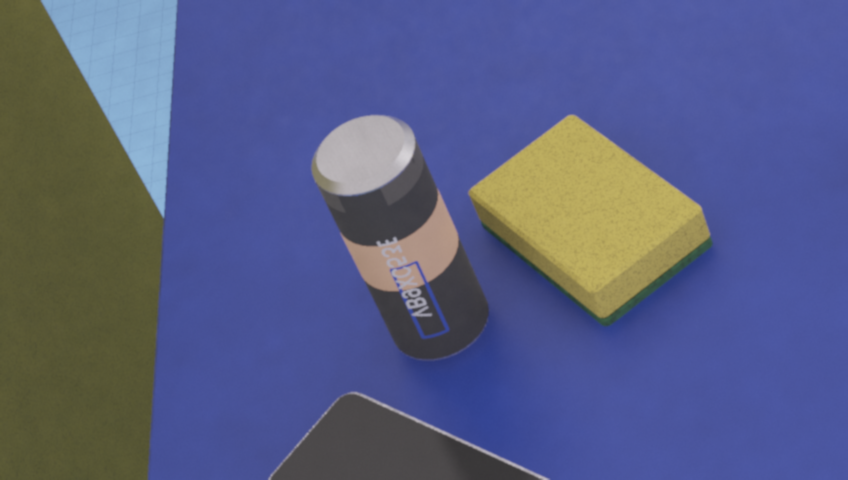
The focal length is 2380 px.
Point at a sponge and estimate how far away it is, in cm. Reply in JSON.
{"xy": [591, 219], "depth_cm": 121.8}
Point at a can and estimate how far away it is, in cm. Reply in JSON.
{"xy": [401, 236], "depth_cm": 115.7}
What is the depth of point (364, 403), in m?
1.209
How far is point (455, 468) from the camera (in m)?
1.161
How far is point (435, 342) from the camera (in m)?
1.210
